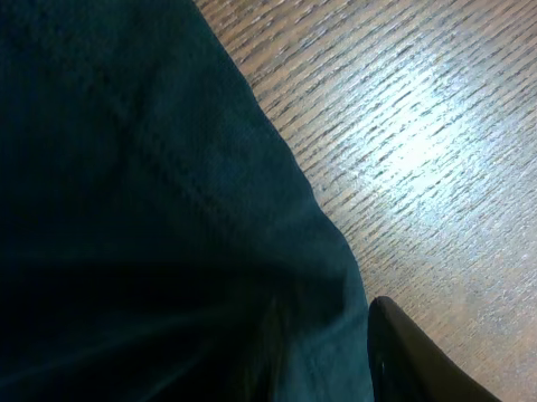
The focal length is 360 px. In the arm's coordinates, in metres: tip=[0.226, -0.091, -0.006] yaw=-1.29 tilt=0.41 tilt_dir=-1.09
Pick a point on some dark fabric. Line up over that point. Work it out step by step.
Dark fabric: at (163, 280)
Spot straight below the gripper: (309, 315)
Gap right in the picture ≈ -0.036 m
Gap up in the picture ≈ 0.020 m
Picture right, in the arm's axes = (cos(yaw), sin(yaw)) = (cos(-1.29), sin(-1.29)) = (0.277, -0.961)
Picture up, in the arm's axes = (-sin(yaw), cos(yaw)) = (0.961, 0.277)
Move = gap right × picture right + gap up × picture up = -0.036 × (0.277, -0.961) + 0.020 × (0.961, 0.277) = (0.009, 0.040) m
New position = tip + move = (0.226, -0.091) + (0.009, 0.040) = (0.235, -0.051) m
Length of the move = √(0.009² + 0.040²) = 0.041 m
Lined up before the move (within 0.02 m)? 0.041 ≥ 0.02, so no
